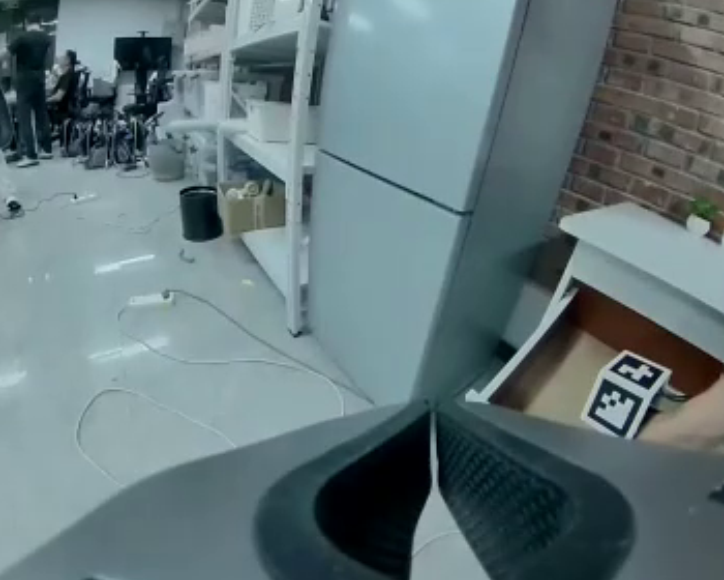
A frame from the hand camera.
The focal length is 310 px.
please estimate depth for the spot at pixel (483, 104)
39.5 cm
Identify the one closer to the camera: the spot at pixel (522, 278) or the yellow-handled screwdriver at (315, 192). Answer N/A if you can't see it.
N/A
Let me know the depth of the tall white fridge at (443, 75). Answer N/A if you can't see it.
43.0 cm
